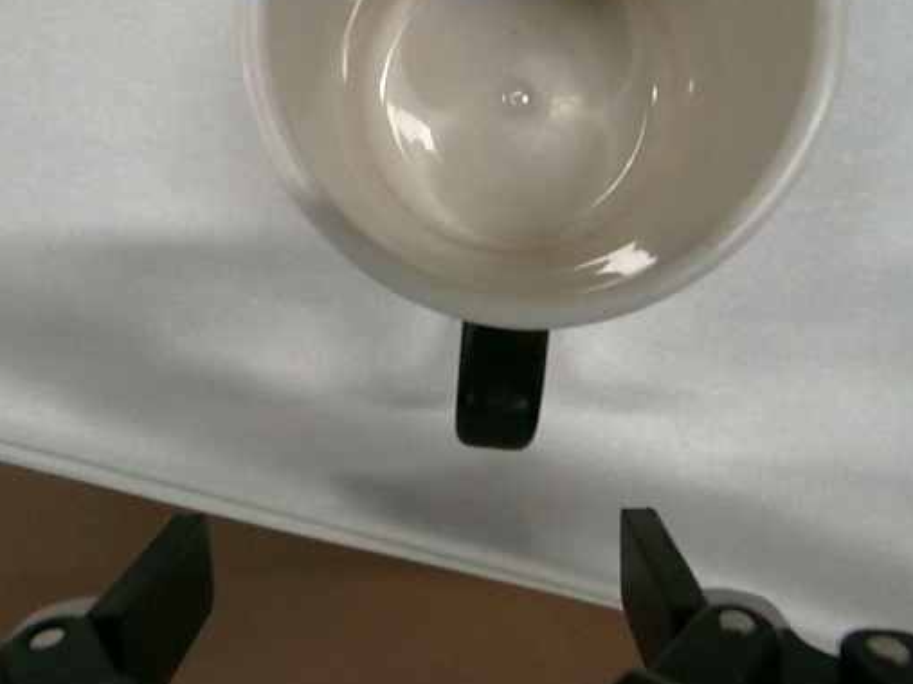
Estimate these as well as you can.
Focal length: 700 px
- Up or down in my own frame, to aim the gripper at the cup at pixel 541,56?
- up
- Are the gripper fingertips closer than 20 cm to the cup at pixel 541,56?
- yep
